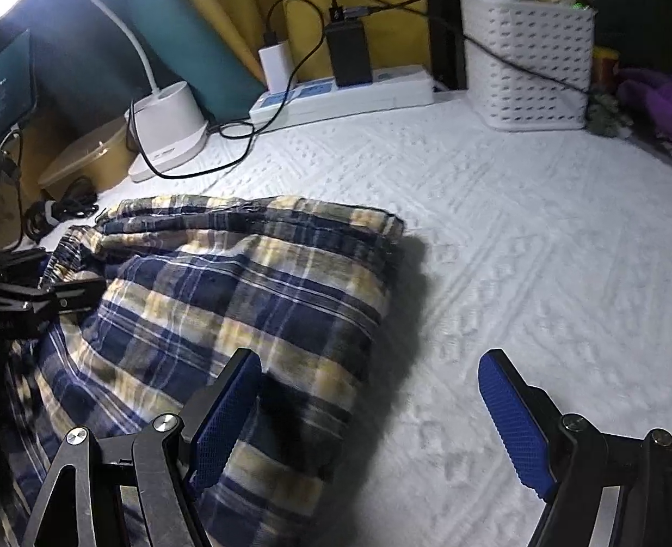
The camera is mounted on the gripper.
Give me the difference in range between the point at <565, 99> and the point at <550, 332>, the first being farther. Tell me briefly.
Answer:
2.8 inches behind.
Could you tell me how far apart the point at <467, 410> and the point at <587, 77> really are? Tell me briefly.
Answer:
roughly 10.6 inches
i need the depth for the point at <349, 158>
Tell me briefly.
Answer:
About 10.0 inches from the camera.
